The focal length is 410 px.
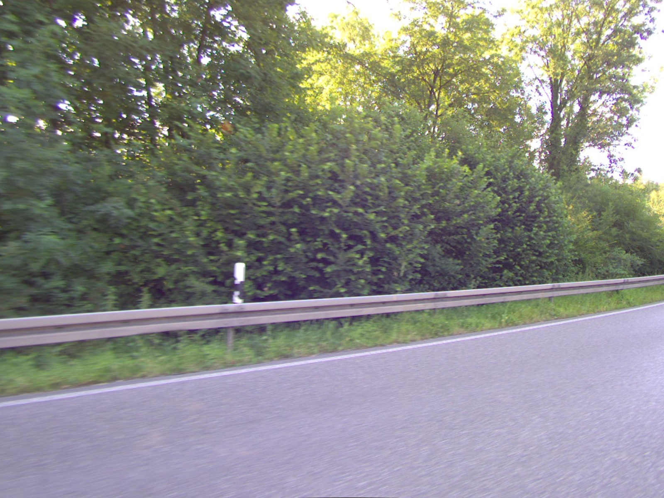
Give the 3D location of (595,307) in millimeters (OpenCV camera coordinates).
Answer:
(6822, 1455, 10246)

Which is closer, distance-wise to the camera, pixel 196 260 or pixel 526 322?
pixel 196 260

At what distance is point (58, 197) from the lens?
7798mm

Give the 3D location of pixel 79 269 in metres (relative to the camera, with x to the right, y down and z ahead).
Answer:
(-4.05, 0.33, 6.78)

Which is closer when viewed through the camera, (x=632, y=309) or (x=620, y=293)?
(x=632, y=309)

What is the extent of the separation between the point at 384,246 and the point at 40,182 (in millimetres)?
5875

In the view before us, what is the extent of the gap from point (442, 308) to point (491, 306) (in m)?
1.54

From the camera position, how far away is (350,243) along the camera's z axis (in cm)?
817

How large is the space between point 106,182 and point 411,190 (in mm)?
6731

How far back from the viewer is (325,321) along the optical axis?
712cm

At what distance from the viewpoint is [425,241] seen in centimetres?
1005

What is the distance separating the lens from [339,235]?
26.6ft

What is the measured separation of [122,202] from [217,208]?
170 centimetres

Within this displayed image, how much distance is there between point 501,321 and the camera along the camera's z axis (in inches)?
322

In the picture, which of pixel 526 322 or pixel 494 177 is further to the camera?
pixel 494 177

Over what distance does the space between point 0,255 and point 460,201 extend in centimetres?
1019

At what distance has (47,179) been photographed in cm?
669

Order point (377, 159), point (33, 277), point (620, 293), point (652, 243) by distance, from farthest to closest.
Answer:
point (652, 243) > point (620, 293) > point (377, 159) > point (33, 277)

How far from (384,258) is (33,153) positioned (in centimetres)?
603

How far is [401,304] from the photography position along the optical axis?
7.27 m

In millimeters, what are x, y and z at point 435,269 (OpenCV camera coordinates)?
(2629, 492, 10204)

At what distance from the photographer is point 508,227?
11615 millimetres

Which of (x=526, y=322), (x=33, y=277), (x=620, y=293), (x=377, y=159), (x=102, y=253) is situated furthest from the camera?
(x=620, y=293)
